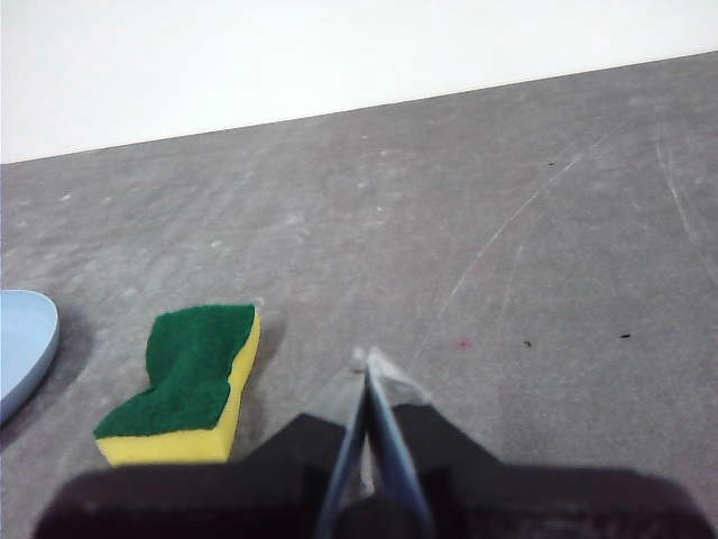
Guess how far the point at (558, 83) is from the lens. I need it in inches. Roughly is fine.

27 inches.

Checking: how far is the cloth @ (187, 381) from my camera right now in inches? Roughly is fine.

11 inches.

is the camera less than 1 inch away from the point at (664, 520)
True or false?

False.

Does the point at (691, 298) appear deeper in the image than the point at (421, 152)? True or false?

False.

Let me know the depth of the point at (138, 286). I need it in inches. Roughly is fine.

17 inches.

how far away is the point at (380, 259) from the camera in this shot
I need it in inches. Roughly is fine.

16 inches.

